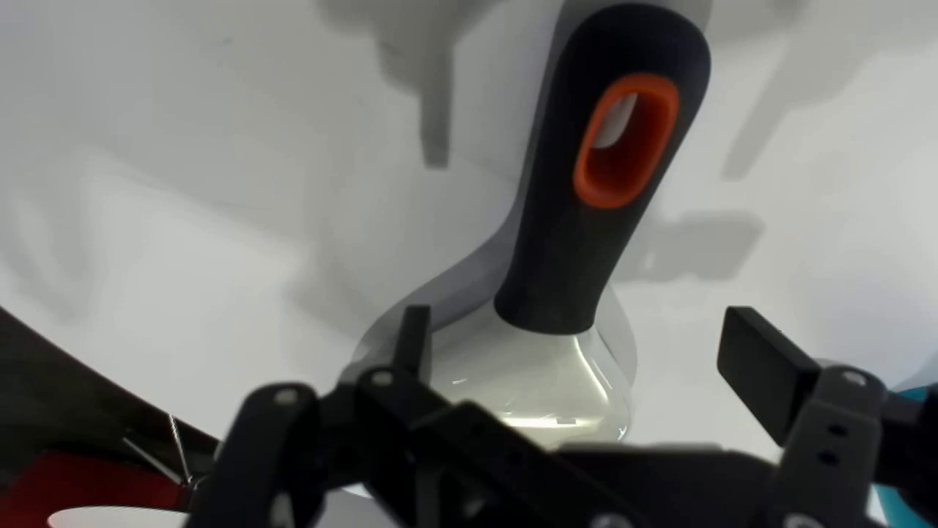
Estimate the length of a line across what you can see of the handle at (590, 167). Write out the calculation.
True size ≈ 3.2 cm
Endpoints: (538, 141), (650, 197)
Size in the image = sqrt((650 - 538)^2 + (197 - 141)^2) = 125 px
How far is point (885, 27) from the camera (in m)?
0.13
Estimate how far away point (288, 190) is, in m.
0.18
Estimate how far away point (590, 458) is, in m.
0.09
